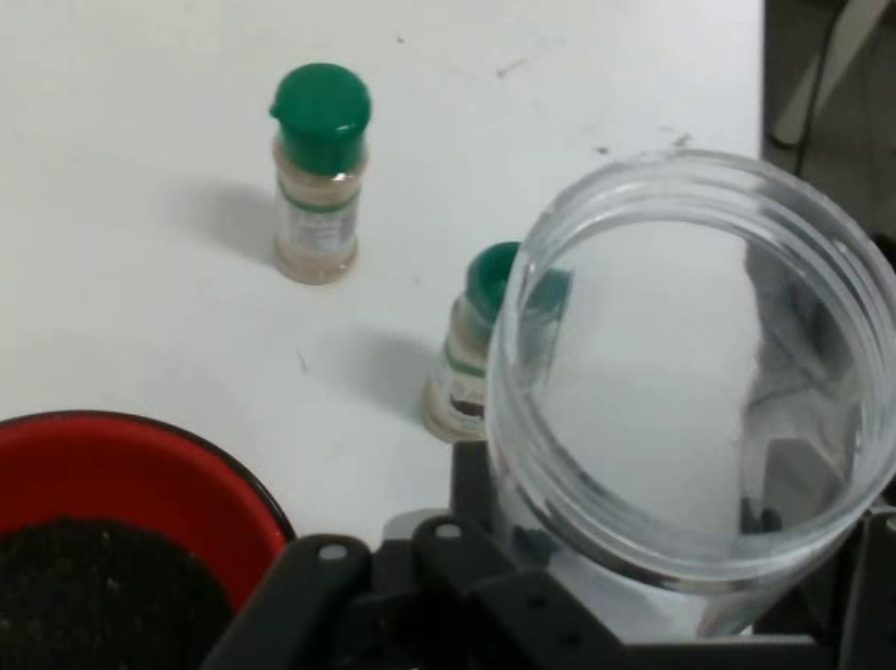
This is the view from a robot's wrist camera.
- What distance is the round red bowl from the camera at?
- 33.8 cm.
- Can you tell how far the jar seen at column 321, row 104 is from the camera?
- 35.9 cm.
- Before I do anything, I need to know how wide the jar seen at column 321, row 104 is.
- 3.3 cm.
